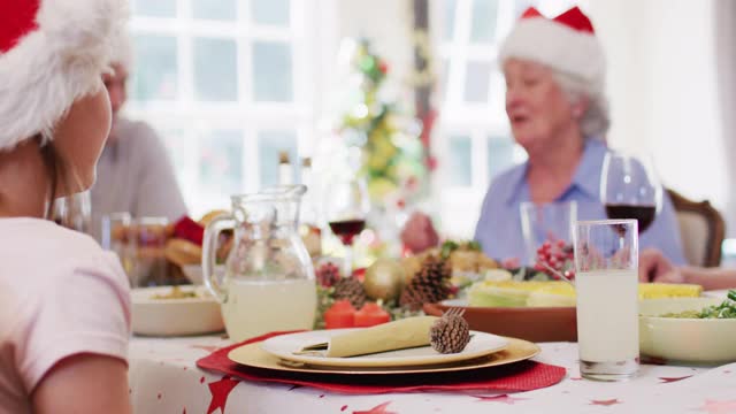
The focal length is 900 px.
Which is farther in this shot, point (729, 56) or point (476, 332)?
point (729, 56)

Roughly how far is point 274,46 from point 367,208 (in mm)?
4116

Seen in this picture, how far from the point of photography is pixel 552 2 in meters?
6.50

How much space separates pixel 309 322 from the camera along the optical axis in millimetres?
1239

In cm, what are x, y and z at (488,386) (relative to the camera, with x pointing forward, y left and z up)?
(80, -11, -16)

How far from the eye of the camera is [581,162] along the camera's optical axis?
2701 mm

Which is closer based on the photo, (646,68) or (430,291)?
(430,291)

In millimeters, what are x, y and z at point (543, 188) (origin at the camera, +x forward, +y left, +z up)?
(2814, -551, 60)

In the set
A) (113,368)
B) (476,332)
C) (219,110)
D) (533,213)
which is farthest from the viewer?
(219,110)

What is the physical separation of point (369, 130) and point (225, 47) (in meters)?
1.06

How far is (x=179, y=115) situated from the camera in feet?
18.1

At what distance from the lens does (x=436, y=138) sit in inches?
236

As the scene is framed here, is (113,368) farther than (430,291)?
No

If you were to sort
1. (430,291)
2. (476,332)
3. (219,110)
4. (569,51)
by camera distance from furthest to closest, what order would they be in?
(219,110)
(569,51)
(430,291)
(476,332)

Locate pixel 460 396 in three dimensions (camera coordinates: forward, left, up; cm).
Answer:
(79, -8, -17)

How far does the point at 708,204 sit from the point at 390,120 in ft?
10.6

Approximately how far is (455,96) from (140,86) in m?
2.18

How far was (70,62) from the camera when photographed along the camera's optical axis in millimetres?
784

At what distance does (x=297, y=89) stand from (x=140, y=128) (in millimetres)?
2591

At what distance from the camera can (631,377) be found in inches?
33.2

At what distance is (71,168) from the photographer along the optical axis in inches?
31.4

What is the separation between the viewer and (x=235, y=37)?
5668 mm

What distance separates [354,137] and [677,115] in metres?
2.45
